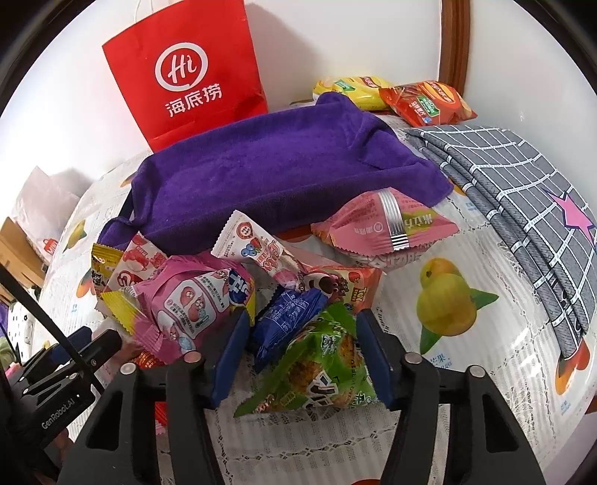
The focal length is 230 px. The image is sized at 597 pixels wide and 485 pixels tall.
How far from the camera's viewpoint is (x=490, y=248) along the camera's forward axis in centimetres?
16.6

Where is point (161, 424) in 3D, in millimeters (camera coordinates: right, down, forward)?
(-88, 106, 92)

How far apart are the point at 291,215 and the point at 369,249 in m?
0.079

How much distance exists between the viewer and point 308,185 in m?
0.178

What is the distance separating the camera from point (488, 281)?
0.484 feet

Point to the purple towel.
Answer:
(284, 175)

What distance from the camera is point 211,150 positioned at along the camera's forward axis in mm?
301

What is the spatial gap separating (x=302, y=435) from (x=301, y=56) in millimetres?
567

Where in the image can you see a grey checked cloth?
(522, 194)

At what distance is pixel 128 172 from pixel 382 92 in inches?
20.78

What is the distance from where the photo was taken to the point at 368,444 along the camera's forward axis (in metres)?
0.098

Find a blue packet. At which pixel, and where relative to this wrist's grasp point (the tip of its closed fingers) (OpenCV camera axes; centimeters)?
(287,321), offset (-0.9, -0.2, -1.5)

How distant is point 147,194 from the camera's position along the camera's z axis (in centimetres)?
25.6

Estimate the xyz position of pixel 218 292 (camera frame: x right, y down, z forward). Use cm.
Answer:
(-4.3, 1.9, 11.0)

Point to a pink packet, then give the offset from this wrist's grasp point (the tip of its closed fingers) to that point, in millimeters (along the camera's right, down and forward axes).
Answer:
(384, 224), offset (46, -54, -1)

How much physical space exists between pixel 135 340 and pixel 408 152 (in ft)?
0.981

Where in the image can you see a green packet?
[321, 369]

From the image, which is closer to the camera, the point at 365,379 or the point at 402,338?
the point at 365,379

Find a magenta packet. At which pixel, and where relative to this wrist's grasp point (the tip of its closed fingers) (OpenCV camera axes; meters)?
(194, 306), offset (-0.054, -0.011, -0.028)

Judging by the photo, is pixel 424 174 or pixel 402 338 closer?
pixel 402 338

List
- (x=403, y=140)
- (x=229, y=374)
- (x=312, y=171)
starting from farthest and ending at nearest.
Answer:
1. (x=403, y=140)
2. (x=312, y=171)
3. (x=229, y=374)

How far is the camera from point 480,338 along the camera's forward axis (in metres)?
0.122

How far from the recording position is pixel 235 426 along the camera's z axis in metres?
0.112
